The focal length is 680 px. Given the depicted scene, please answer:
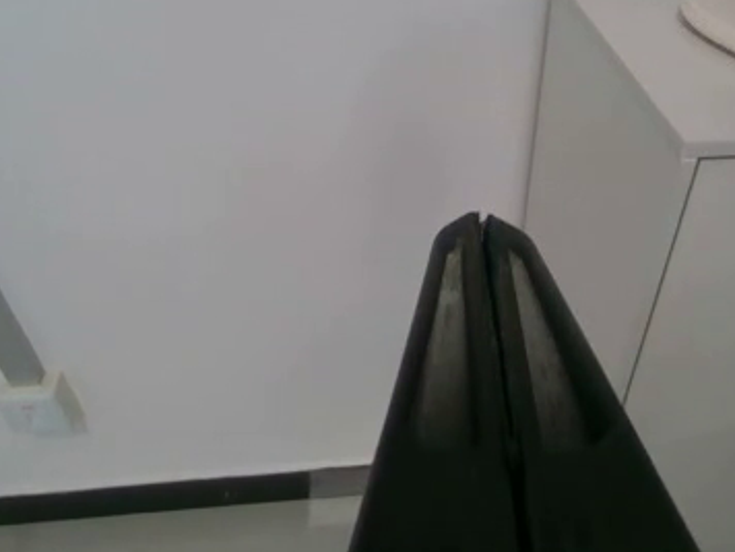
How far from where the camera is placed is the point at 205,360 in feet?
2.890

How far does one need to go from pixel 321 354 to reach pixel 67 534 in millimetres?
537

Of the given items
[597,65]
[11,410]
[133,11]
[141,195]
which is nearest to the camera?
[597,65]

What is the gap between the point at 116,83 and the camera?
0.627 m

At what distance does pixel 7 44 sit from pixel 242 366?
1.492 ft

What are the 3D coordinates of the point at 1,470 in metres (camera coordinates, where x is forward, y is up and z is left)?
(1.015, -0.277, 0.520)

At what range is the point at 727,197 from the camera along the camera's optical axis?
35.6 centimetres

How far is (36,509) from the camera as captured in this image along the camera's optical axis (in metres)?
1.073

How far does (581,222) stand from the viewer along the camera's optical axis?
0.539 metres

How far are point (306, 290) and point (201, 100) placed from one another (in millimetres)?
260

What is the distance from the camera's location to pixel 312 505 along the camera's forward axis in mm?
1092

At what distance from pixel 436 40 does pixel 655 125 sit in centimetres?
28.0

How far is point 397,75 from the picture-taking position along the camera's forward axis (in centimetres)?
63.3

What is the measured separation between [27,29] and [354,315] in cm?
44.7

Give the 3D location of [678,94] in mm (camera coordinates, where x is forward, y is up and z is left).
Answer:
(385, 108, -185)

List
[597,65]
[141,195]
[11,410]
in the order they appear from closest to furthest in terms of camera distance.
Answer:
[597,65], [141,195], [11,410]

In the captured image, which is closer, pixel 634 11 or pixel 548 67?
pixel 634 11

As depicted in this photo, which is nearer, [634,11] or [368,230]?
[634,11]

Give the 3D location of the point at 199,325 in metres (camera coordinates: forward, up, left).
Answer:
(0.837, -0.059, 0.200)

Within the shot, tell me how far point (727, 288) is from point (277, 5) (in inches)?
16.79

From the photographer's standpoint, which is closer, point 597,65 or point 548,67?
point 597,65

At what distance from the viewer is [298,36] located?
60.4cm

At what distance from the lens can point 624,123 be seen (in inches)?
17.06
